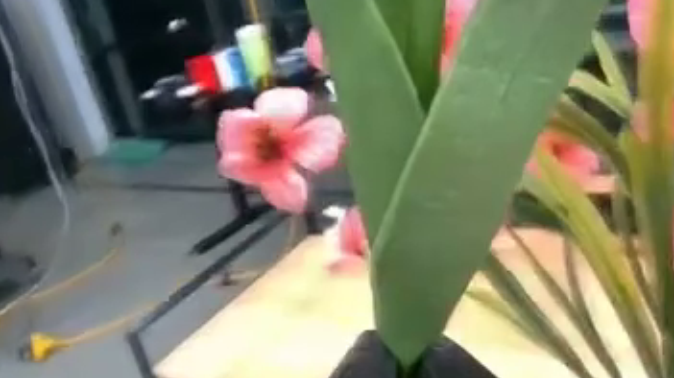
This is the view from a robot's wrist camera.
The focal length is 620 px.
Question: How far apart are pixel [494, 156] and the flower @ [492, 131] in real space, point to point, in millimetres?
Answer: 4

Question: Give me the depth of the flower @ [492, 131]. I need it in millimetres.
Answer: 88

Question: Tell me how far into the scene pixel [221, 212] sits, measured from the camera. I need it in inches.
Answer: 148.4

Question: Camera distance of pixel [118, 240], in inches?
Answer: 147.8

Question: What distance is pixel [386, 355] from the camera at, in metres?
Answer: 0.092

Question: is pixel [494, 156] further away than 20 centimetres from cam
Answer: no

